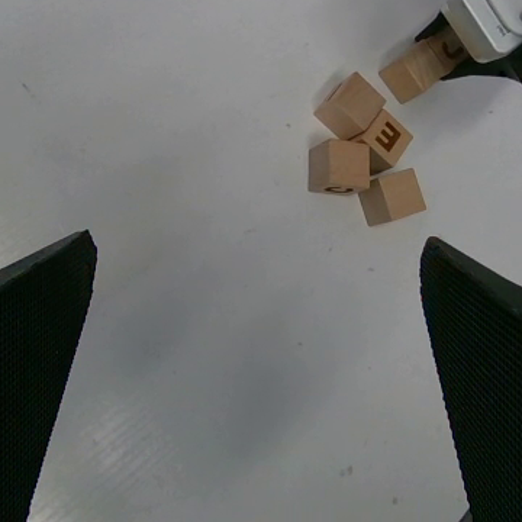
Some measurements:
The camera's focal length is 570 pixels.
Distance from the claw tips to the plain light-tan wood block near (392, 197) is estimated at 23 cm.
